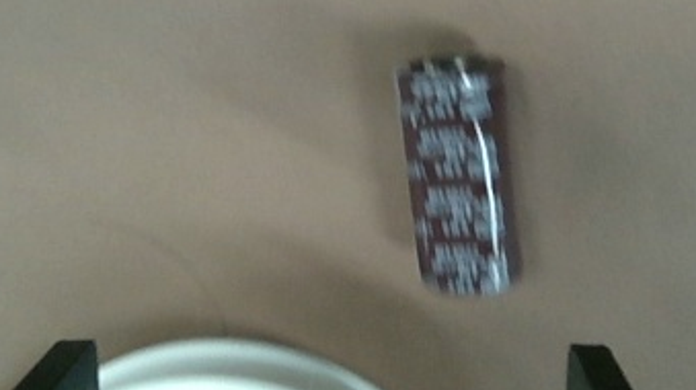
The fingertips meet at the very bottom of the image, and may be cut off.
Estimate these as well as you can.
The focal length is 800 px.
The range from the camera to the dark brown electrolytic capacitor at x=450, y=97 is 20.6 cm.
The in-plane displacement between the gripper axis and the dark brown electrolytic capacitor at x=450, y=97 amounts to 2.8 cm to the right and 5.6 cm up.
